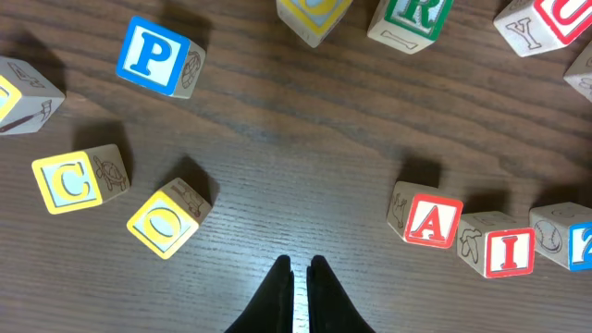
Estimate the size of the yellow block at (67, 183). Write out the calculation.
Real size ≈ 3.0 cm
Endpoints: (60, 155), (74, 210)
Size in pixels = √((74 − 60)² + (210 − 155)²) = 57 px
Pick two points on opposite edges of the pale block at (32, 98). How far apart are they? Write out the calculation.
Real size ≈ 3.6 cm
Endpoints: (32, 67), (32, 131)
Size in pixels = 131 − 67 = 64 px
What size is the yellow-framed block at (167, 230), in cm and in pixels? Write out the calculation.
Real size ≈ 3.0 cm
Endpoints: (141, 206), (182, 244)
Size in pixels = √((182 − 141)² + (244 − 206)²) = 56 px
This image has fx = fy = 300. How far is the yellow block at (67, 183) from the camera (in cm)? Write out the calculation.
Depth = focal length × real size ÷ size in pixels = 300 × 3.0 ÷ 57 = 15.8 cm
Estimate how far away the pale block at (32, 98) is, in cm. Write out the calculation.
Depth = focal length × real size ÷ size in pixels = 300 × 3.6 ÷ 64 = 16.9 cm
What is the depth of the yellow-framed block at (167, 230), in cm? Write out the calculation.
Depth = focal length × real size ÷ size in pixels = 300 × 3.0 ÷ 56 = 16.1 cm
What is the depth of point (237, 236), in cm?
19.7
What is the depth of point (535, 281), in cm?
21.3
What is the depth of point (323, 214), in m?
0.20
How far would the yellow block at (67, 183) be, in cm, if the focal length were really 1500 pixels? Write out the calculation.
Depth = focal length × real size ÷ size in pixels = 1500 × 3.0 ÷ 57 = 78.9 cm
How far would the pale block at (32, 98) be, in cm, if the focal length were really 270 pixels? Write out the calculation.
Depth = focal length × real size ÷ size in pixels = 270 × 3.6 ÷ 64 = 15.2 cm
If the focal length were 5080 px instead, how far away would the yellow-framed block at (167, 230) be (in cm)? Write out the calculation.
Depth = focal length × real size ÷ size in pixels = 5080 × 3.0 ÷ 56 = 272.1 cm
